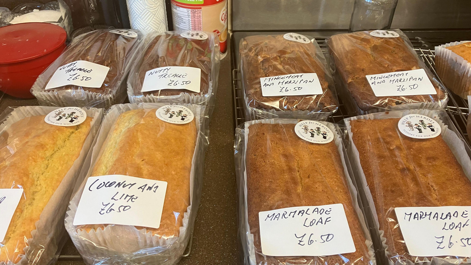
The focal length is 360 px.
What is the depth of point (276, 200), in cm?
33.2
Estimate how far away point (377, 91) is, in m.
0.429
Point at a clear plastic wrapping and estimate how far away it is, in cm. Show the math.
Pixel: (375, 62)
Edges: (327, 47), (447, 101)
Span in pixels = √((447 - 327)² + (101 - 47)²) = 132 px
True span ≈ 17.5 cm
Distance from the camera = focal length × true span / span in pixels = 360 × 17.5 / 132 = 47.7 cm
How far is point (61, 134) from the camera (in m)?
0.385
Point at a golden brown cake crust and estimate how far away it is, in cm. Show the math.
Pixel: (152, 161)
Edges: (128, 111), (178, 234)
Span in pixels = √((178 - 128)² + (234 - 111)²) = 133 px
True span ≈ 13.6 cm
Distance from the camera = focal length × true span / span in pixels = 360 × 13.6 / 133 = 36.8 cm
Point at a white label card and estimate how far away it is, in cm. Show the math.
Pixel: (121, 201)
Edges: (79, 203), (164, 199)
Span in pixels = √((164 - 79)² + (203 - 199)²) = 85 px
True span ≈ 7.6 cm
Distance from the camera = focal length × true span / span in pixels = 360 × 7.6 / 85 = 32.2 cm
